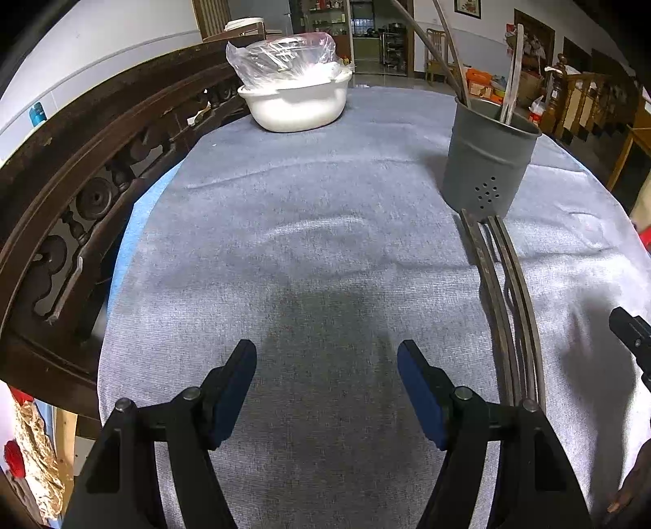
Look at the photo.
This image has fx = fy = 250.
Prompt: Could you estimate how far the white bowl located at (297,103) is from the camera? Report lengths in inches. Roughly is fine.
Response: Roughly 11 inches from the viewpoint.

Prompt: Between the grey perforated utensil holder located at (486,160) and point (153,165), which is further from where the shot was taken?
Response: Point (153,165) is deeper.

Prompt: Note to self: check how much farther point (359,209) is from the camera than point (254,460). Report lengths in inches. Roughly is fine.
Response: by 4 inches

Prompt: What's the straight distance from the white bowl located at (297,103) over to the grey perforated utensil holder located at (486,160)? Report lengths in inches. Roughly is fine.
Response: roughly 10 inches

